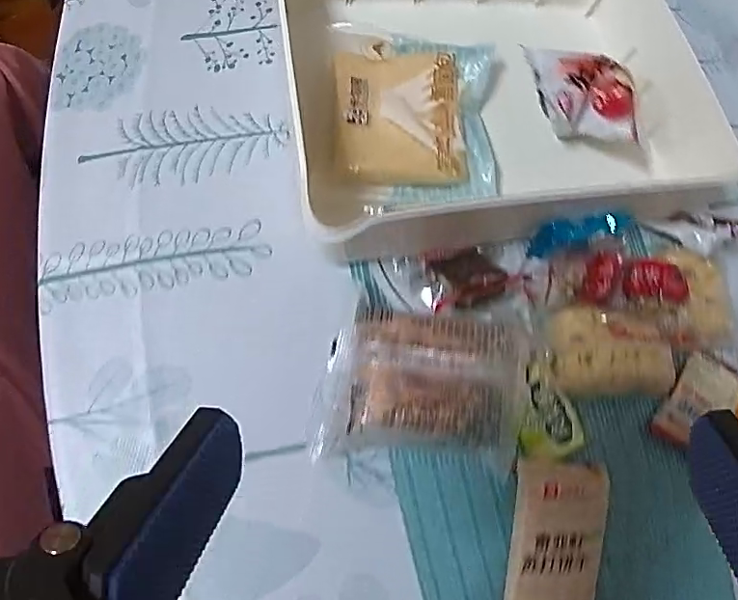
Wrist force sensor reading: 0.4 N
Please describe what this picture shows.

A gripper is positioned over a table where assorted packaged snacks lie beside and inside a shallow container.

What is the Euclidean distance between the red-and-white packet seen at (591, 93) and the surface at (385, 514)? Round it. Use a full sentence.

The real-world distance between the red-and-white packet seen at (591, 93) and the surface at (385, 514) is approximately 33 cm.

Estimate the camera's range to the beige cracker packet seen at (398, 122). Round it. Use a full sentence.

The estimated depth of the beige cracker packet seen at (398, 122) from the camera is 39 cm.

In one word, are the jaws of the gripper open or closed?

Open

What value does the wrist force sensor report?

The wrist force sensor reports 0.4 N.

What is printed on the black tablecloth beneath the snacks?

The tablecloth is white, with plant designs.

